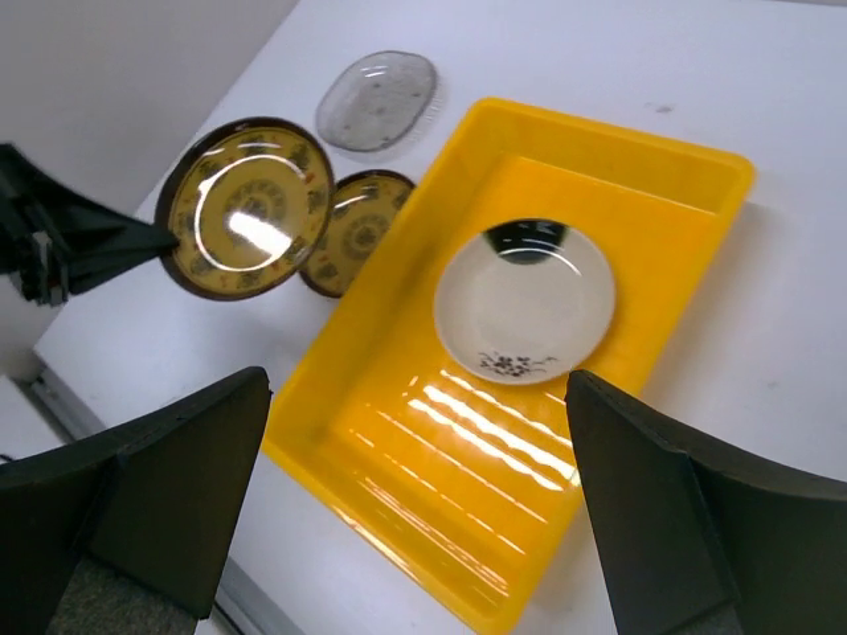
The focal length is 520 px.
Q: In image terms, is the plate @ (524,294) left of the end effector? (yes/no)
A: no
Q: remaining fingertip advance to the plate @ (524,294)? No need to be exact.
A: Looks like 9 in.
